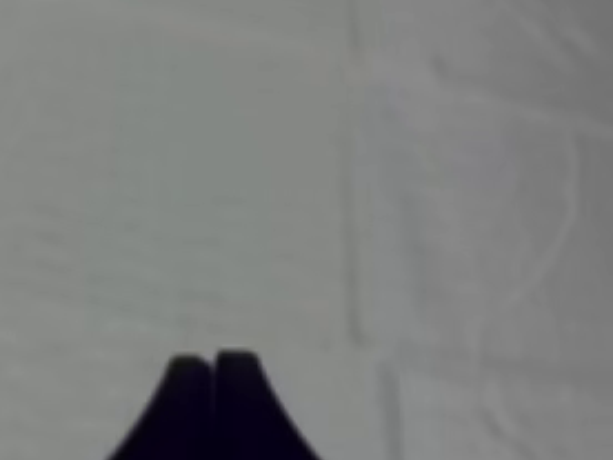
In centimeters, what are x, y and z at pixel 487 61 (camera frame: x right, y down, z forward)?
(10.4, -9.5, 47.9)

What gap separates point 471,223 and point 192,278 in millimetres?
137

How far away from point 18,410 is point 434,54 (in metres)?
0.30

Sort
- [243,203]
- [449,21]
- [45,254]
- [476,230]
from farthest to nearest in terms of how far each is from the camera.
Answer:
[449,21], [476,230], [243,203], [45,254]

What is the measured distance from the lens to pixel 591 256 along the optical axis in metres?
0.40

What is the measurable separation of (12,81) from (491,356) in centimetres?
23.5

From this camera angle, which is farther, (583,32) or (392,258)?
(583,32)

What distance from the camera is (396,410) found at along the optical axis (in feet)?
1.04

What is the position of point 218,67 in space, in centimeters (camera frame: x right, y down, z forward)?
(-4.2, -7.7, 40.5)

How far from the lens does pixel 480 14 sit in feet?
1.67

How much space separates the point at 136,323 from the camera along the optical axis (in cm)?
30.2

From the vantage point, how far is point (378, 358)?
12.94 inches

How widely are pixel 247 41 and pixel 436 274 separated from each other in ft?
0.50

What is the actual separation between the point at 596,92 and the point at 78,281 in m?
0.33

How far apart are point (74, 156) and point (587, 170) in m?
0.26

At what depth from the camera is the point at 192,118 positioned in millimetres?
378

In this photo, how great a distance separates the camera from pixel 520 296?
1.215 ft

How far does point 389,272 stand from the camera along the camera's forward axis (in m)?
0.36

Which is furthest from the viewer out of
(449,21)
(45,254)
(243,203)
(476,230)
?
(449,21)

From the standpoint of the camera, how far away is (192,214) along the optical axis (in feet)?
1.12

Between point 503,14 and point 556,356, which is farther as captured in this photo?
point 503,14

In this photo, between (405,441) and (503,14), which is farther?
(503,14)

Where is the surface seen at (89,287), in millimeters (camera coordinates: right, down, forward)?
(-78, 21, 306)
